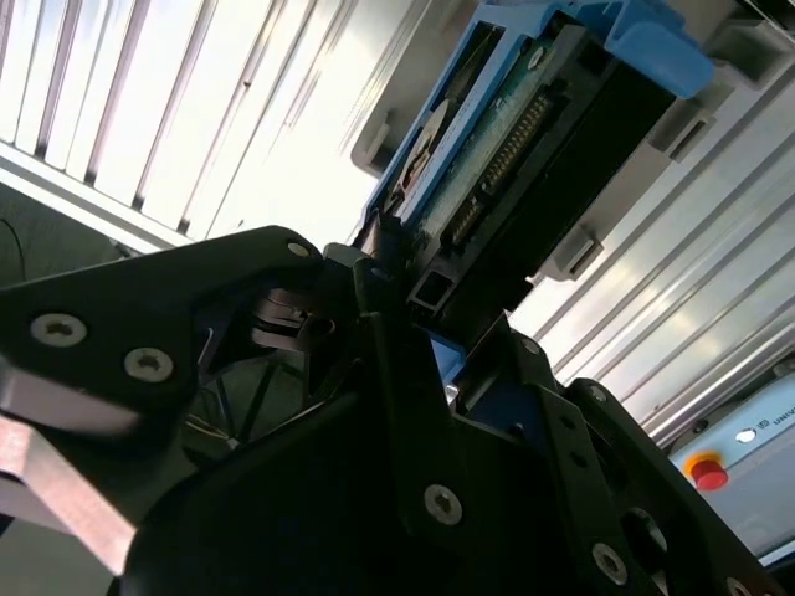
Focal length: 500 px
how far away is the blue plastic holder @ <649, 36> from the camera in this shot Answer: 8.6 cm.
